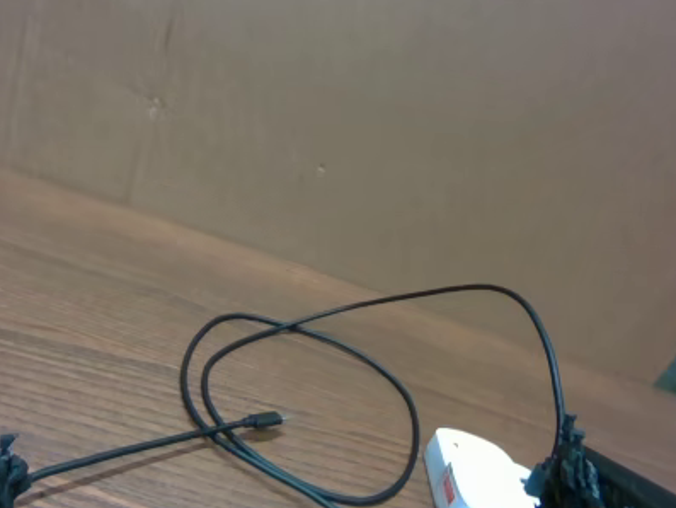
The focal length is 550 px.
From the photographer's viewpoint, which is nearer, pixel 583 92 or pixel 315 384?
pixel 315 384

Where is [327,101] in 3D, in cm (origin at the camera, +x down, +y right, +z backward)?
(-15.9, -1.2, -58.3)

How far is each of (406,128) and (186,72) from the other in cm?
23.8

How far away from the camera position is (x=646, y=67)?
1.902 ft

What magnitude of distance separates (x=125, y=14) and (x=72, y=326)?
0.337 meters

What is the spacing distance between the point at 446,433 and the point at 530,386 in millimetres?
211

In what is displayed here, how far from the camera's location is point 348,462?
1.242 ft

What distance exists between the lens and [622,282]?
66.2cm

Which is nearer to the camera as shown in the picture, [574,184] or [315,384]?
[315,384]

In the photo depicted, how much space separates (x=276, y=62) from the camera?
0.568 m

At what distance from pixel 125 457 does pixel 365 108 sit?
1.365 ft

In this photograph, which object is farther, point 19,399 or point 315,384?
point 315,384

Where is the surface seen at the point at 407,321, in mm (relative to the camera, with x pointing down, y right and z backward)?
(74, 74, -615)

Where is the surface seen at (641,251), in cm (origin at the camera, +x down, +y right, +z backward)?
(-0.2, 33.4, -64.9)

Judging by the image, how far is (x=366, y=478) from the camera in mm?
374

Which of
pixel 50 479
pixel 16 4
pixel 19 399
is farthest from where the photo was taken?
pixel 16 4

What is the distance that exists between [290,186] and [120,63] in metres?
0.222

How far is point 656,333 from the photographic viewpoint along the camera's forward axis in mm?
686

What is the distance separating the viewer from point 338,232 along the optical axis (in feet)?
2.077

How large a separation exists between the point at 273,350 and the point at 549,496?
1.260ft

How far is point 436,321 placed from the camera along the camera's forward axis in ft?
2.114

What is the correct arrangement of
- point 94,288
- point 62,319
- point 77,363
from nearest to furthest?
point 77,363 < point 62,319 < point 94,288

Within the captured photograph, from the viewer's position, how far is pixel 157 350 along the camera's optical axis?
0.408m
